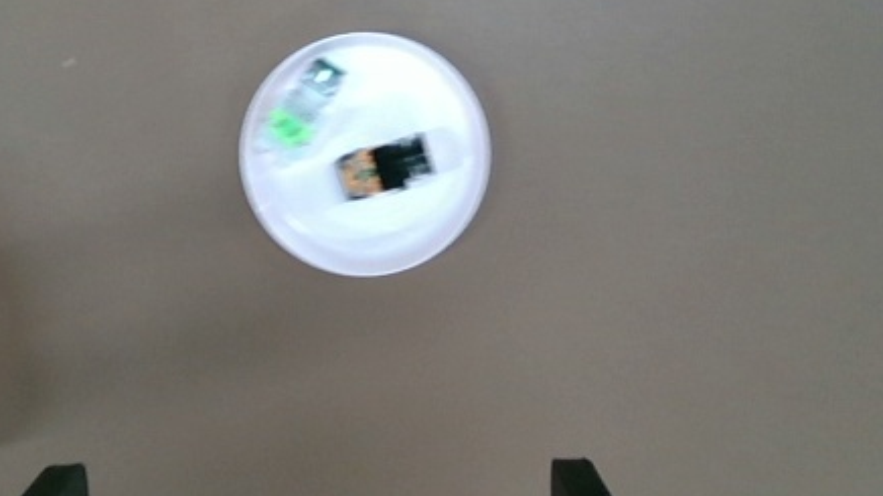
(1) Quick check: is the small pink plate at column 325, row 248 more than 11cm wide? Yes or no?
Solution: yes
(2) To move the orange switch at column 383, row 164 onto the spot where the small pink plate at column 325, row 248 is, which way and how far in camera left/right, up/down and forward/back?
Solution: 5cm to the left / 6cm down / 1cm forward
